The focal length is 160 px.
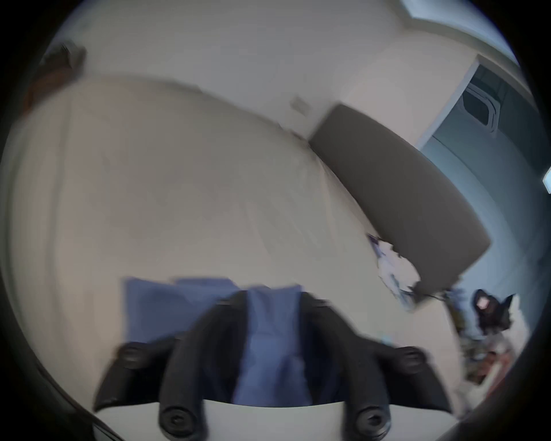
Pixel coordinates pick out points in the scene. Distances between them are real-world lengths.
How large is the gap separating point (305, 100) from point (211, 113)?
85.1 cm

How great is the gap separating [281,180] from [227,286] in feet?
1.44

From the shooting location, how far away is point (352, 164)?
3.306 feet

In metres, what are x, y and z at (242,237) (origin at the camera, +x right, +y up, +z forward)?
(-0.061, -0.030, 0.297)

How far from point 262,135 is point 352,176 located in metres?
0.64

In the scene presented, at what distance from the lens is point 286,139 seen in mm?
1134

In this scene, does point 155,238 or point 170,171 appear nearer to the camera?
point 155,238

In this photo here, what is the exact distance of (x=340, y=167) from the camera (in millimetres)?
1094

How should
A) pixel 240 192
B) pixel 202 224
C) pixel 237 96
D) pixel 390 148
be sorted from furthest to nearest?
pixel 237 96 → pixel 390 148 → pixel 240 192 → pixel 202 224

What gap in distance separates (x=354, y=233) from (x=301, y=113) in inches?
44.35

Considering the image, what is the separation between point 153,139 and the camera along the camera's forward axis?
314 millimetres

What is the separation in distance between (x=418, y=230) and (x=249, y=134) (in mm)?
967

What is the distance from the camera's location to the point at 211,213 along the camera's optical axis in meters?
0.29

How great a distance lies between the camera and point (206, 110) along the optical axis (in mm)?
655

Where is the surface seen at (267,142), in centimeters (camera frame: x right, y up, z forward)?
(-4.1, 41.7, 80.0)

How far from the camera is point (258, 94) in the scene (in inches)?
39.37

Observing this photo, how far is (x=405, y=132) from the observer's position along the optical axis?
0.74m

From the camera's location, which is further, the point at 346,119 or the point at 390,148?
the point at 346,119

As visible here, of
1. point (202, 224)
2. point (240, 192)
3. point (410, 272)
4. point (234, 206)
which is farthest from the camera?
point (410, 272)

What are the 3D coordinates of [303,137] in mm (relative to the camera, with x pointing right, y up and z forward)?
(260, 784, 1377)

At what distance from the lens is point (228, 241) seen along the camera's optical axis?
273mm

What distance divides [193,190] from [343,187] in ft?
3.30

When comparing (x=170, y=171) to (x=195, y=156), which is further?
(x=195, y=156)
